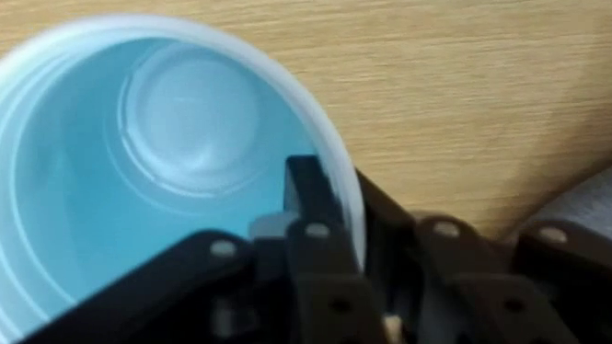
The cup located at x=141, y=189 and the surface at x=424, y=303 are 12.4 cm apart.
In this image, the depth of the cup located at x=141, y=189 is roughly 21.5 cm.
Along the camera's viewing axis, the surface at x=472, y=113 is 37.0 cm out.
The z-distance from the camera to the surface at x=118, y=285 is 10.8 cm.
